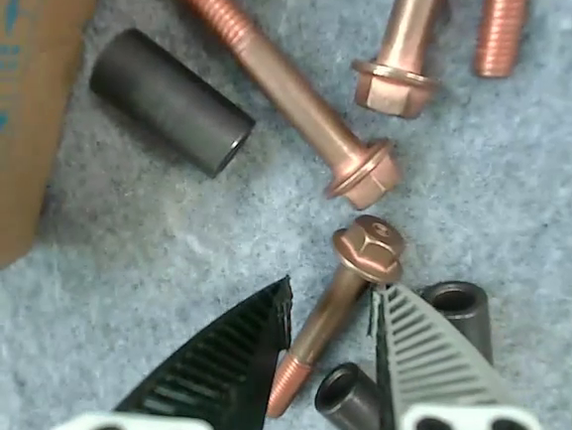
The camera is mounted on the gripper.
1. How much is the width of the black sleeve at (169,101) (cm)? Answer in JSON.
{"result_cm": 1.5}
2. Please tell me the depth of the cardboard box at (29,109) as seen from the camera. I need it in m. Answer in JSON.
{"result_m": 0.097}
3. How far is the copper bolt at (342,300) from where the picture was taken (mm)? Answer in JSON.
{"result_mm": 123}
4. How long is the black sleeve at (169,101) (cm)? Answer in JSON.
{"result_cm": 3.5}
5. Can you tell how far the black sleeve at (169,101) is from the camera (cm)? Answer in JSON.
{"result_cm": 9.8}
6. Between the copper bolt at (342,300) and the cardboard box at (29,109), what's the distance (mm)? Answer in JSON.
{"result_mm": 87}
